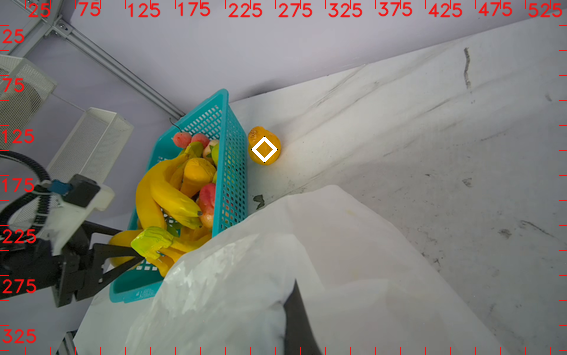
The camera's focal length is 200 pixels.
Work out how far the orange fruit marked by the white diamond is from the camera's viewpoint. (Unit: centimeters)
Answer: 36.2
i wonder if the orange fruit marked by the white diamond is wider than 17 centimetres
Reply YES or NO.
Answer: NO
